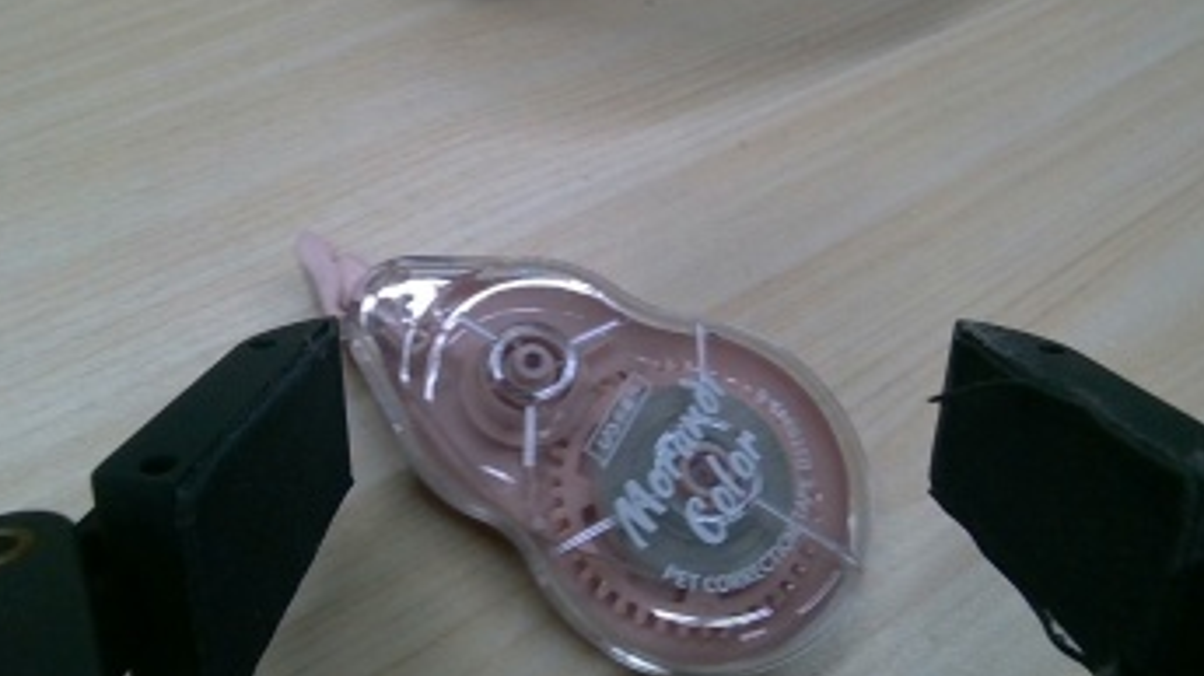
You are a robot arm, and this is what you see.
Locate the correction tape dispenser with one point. (621, 471)
